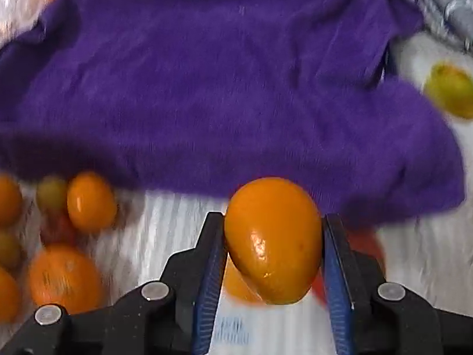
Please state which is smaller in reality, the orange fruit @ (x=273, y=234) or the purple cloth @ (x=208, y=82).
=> the orange fruit
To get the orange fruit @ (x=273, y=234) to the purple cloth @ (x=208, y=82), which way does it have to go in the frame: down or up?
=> up
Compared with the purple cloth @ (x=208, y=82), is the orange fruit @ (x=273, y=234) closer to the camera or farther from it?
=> closer
